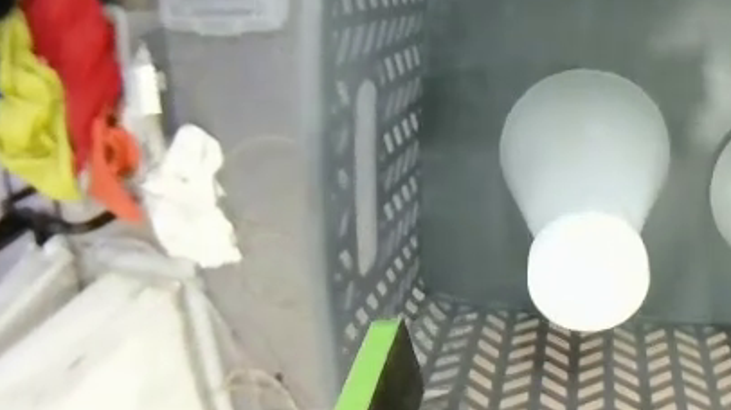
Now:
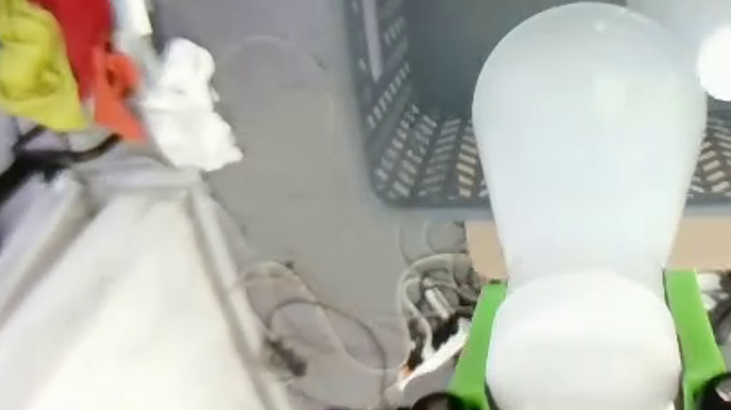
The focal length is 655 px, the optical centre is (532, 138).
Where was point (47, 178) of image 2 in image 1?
[38, 240]
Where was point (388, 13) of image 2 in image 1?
[396, 173]
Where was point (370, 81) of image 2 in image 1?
[353, 277]
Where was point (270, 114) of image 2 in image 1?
[277, 219]
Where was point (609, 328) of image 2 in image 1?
out of view
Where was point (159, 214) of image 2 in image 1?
[149, 301]
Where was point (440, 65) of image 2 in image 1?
[457, 242]
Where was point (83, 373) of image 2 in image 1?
out of view
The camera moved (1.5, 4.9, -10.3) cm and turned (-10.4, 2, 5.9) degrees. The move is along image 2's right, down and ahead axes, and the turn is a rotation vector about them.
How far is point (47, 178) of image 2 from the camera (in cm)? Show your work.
Same point in image 1: (38, 240)
Lens distortion: too large to triangulate
Depth ≈ 154.6 cm
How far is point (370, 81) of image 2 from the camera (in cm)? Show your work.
Same point in image 1: (353, 277)
Lens distortion: too large to triangulate
Depth ≈ 36.8 cm
